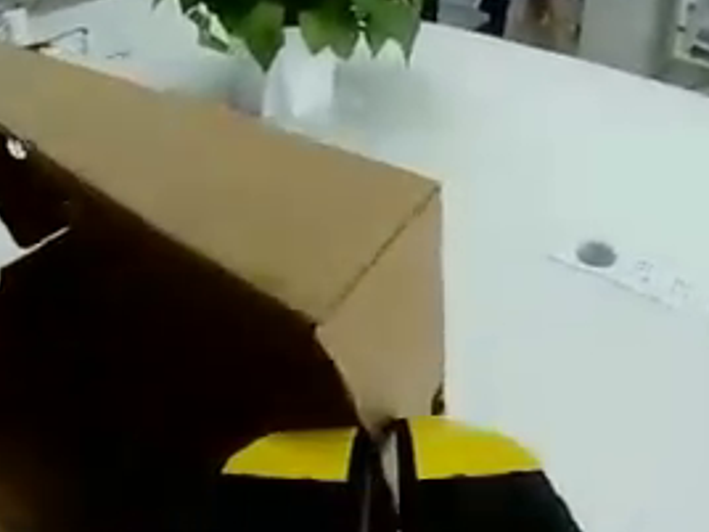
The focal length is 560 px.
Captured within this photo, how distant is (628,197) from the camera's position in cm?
55.2

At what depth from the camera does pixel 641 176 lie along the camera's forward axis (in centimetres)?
59.0

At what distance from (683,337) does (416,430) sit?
1.226 feet

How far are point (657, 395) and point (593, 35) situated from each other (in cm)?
294.1

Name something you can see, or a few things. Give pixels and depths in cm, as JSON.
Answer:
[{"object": "white power strip", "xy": [694, 303], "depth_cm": 41.5}]

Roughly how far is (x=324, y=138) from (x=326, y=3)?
163mm

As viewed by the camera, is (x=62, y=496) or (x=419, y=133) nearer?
(x=62, y=496)

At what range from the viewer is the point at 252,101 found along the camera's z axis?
72.3cm

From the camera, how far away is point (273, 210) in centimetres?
10.2

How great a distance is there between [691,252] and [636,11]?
8.751 ft

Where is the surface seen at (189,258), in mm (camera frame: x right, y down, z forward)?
(-30, -1, 97)

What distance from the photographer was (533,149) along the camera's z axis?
64.2cm

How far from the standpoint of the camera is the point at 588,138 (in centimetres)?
66.7

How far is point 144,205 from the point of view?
10.8 cm

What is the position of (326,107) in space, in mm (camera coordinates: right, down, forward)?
(-39, -218, 747)

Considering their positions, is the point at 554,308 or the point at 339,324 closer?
the point at 339,324

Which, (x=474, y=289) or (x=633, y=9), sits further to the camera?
(x=633, y=9)

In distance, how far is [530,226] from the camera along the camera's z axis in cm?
51.5
